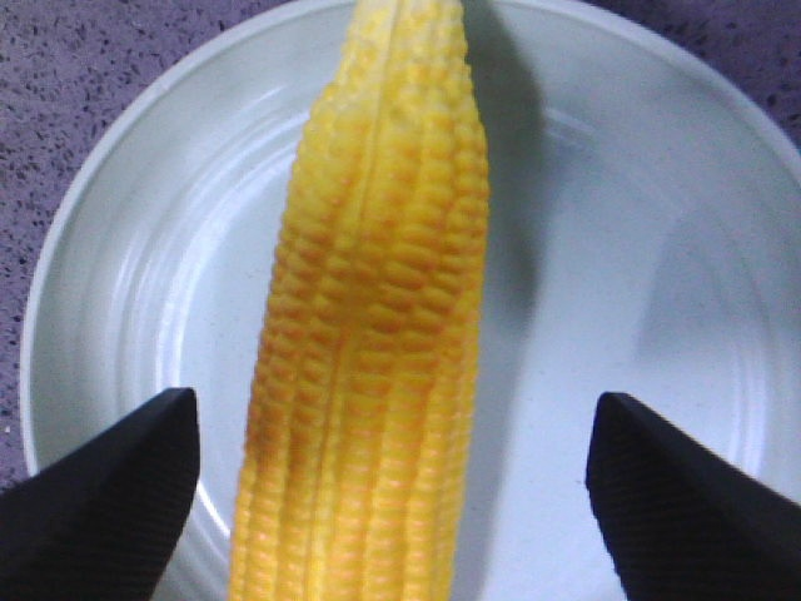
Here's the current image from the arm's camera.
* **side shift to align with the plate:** 5.8 cm to the right
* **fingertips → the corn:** 1.1 cm
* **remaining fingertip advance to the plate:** 3.6 cm
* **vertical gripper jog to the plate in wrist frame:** 2.1 cm up
